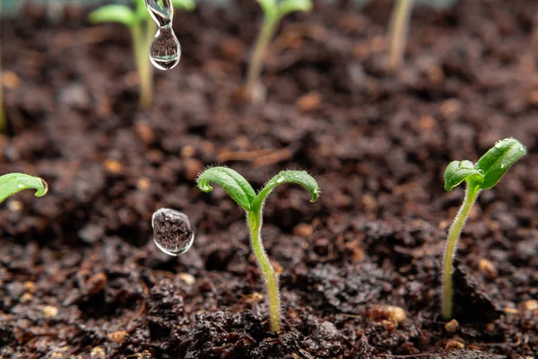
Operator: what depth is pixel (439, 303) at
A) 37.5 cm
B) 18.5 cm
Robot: B
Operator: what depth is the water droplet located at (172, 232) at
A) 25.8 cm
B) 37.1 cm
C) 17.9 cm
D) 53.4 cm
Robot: C
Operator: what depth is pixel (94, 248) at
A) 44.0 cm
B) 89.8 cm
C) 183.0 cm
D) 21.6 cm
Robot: D
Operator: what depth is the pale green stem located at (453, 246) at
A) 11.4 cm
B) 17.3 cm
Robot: B
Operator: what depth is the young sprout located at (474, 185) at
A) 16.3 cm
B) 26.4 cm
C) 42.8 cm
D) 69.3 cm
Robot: A
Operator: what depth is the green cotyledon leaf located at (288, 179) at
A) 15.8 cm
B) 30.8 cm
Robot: A
